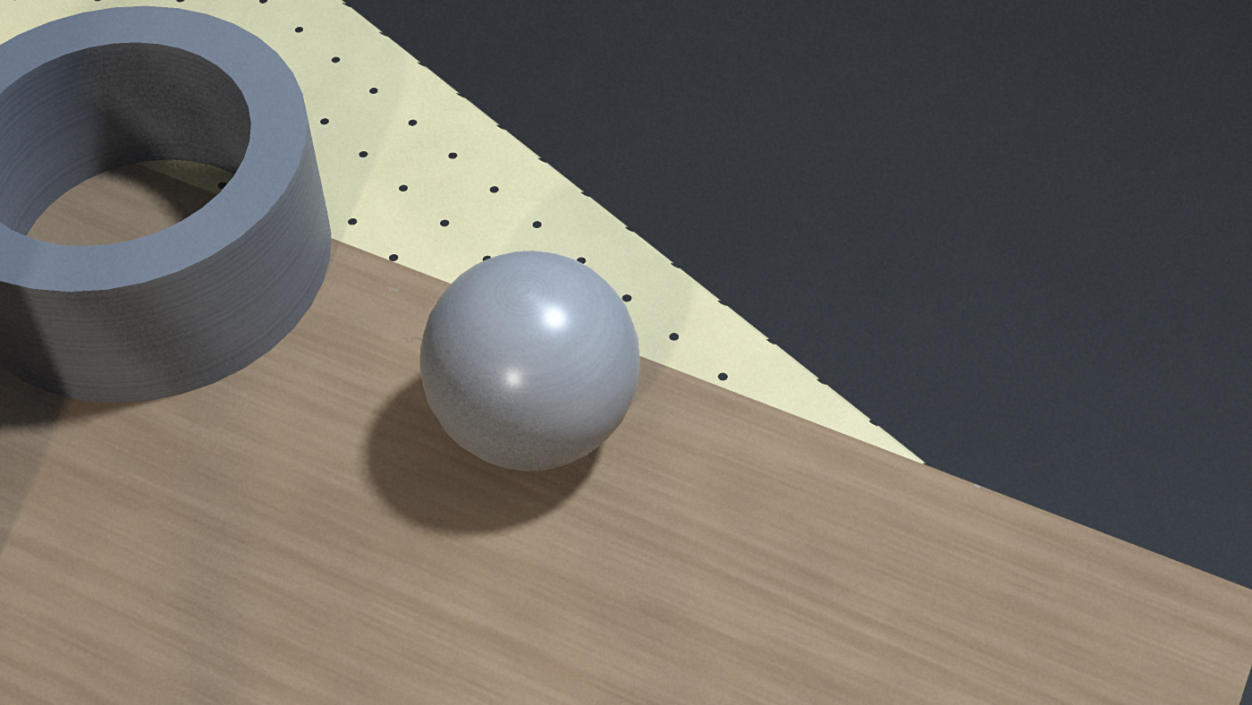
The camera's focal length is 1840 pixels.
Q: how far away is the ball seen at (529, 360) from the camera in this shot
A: Approx. 44.8 centimeters
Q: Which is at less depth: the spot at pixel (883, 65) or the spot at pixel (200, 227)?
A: The spot at pixel (200, 227)
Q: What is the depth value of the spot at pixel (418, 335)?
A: Approx. 51.8 centimeters
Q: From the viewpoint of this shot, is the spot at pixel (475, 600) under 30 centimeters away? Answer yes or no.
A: No
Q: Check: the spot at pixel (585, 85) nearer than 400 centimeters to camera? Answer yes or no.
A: Yes
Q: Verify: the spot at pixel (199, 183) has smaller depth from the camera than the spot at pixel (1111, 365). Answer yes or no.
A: Yes
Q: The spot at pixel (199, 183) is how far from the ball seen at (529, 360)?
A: Approx. 15.8 centimeters
